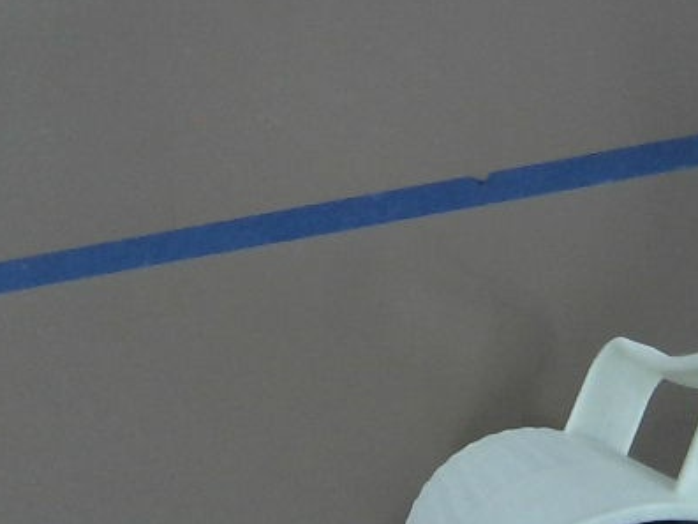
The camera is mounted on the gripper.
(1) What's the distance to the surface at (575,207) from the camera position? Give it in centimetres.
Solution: 25.3 centimetres
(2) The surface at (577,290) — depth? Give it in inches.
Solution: 9.9 inches
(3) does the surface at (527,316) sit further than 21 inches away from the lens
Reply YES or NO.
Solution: NO
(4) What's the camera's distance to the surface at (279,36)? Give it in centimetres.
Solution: 26.1 centimetres
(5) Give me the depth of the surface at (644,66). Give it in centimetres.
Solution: 25.4 centimetres
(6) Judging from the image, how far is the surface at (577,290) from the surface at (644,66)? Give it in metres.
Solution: 0.073 metres
